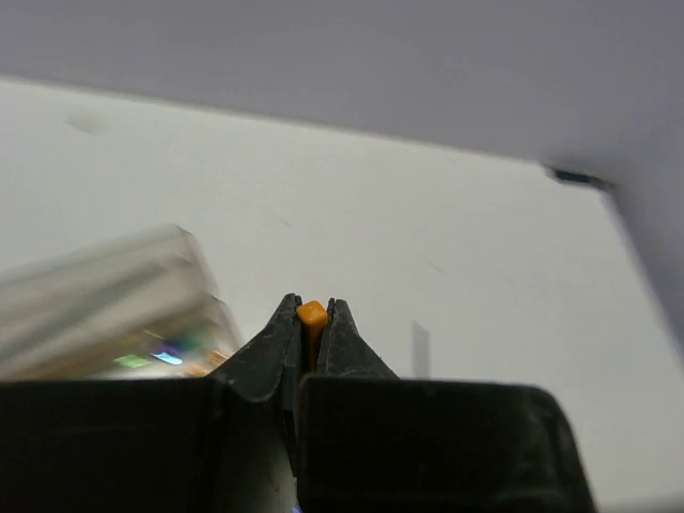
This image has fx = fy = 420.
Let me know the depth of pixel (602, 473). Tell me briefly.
Roughly 49 centimeters.
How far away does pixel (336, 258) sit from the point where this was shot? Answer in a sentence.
Pixel (336, 258) sits about 52 centimeters away.
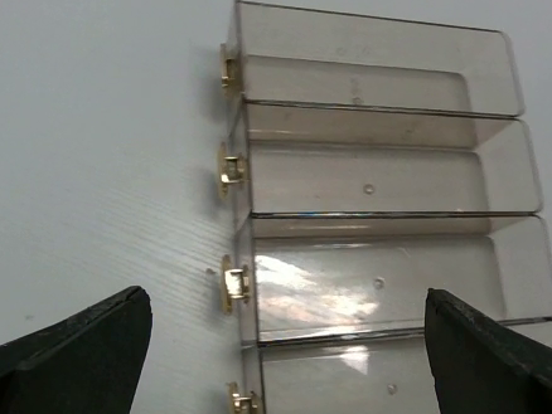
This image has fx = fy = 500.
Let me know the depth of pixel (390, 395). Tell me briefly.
Roughly 36 centimeters.
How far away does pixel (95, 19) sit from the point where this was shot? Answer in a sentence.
Pixel (95, 19) sits about 40 centimeters away.
